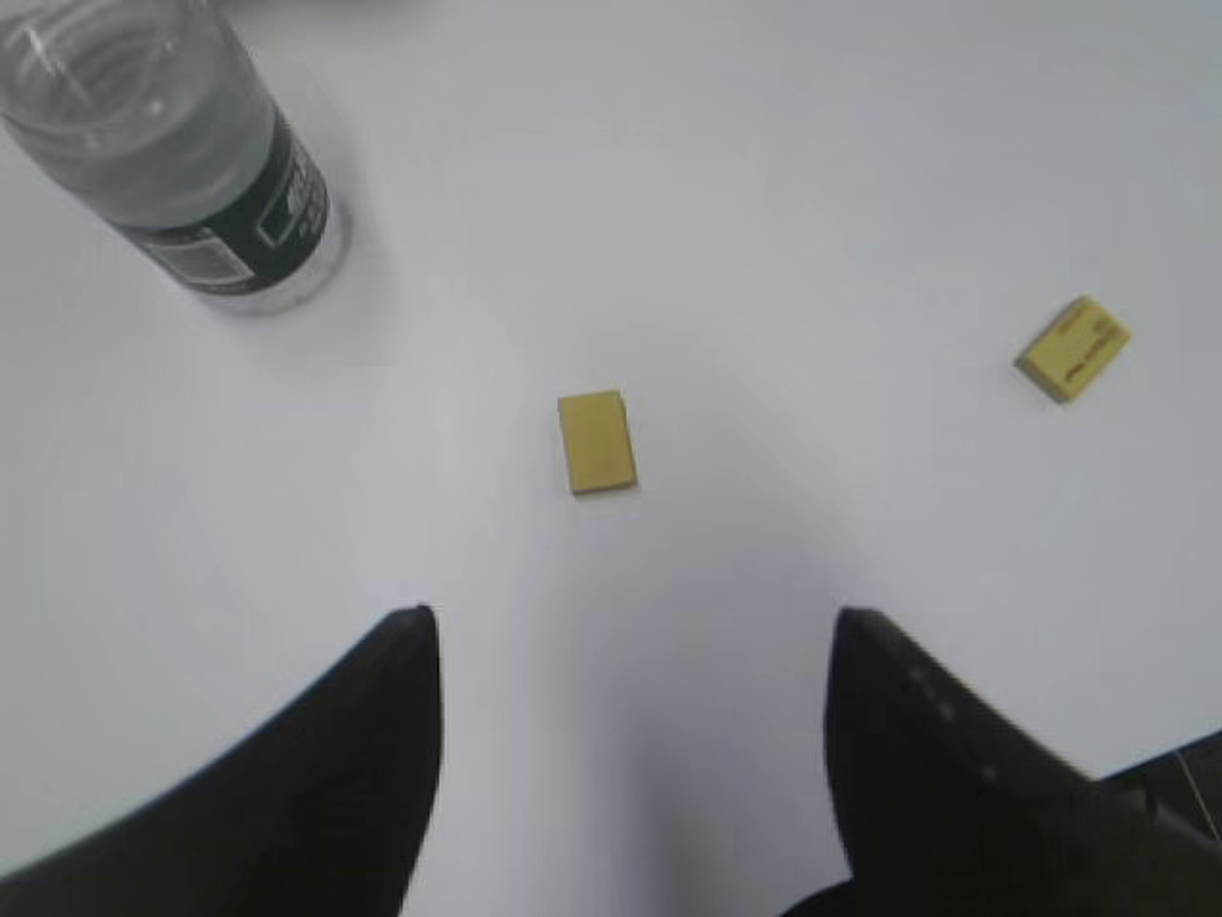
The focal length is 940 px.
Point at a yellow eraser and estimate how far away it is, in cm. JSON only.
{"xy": [1083, 339], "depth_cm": 31.7}
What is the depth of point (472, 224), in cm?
33.8
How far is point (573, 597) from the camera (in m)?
0.309
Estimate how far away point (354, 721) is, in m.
0.089
